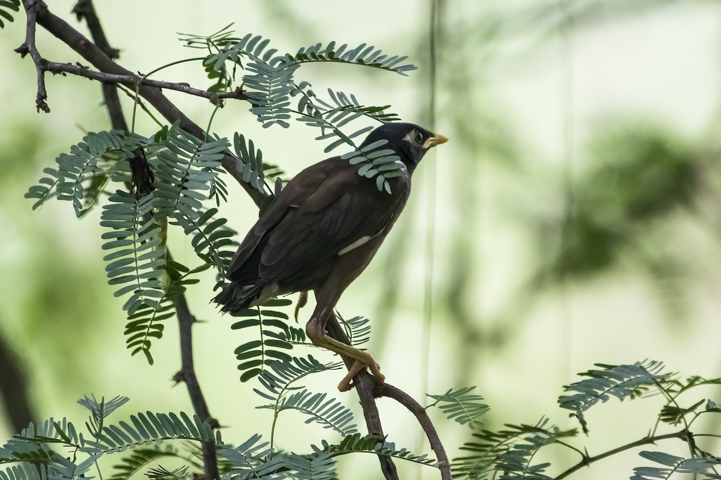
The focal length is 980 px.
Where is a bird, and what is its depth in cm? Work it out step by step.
Location: (325, 237)
Edge pixels: (238, 310), (410, 125)
Apparent size = √((410 − 238)² + (310 − 125)²) = 253 px
True size ≈ 19.4 cm
Depth = focal length × true size ÷ apparent size = 980 × 19.4 ÷ 253 = 75.1 cm
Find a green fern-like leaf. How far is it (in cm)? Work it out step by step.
Location: (349, 56)
Edge pixels: (280, 57), (416, 68)
Apparent size = √((416 − 280)² + (68 − 57)²) = 136 px
True size ≈ 9.4 cm
Depth = focal length × true size ÷ apparent size = 980 × 9.4 ÷ 136 = 67.7 cm
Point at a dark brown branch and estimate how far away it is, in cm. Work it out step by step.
Location: (141, 81)
Edge pixels: (43, 65), (246, 98)
Apparent size = √((246 − 43)² + (98 − 65)²) = 206 px
True size ≈ 14.5 cm
Depth = focal length × true size ÷ apparent size = 980 × 14.5 ÷ 206 = 69.0 cm
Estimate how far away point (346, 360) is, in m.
0.787
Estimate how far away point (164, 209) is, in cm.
64.3
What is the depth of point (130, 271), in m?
0.643
